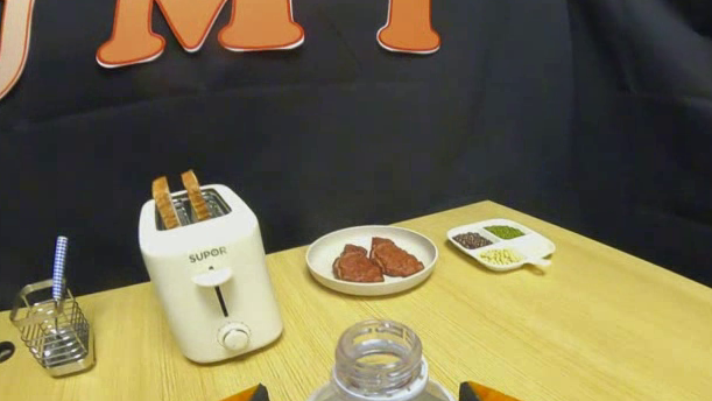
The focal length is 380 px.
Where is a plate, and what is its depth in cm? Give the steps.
Location: (415, 243)
Edge pixels: (307, 260), (436, 260)
Size in pixels = 436 − 307 = 129 px
Physical size ≈ 18.3 cm
Depth = focal length × physical size / size in pixels = 380 × 18.3 / 129 = 53.9 cm
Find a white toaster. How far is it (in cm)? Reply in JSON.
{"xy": [202, 254], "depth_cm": 27.7}
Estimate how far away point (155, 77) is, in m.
0.439
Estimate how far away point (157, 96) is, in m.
0.452
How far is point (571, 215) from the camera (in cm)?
101.1
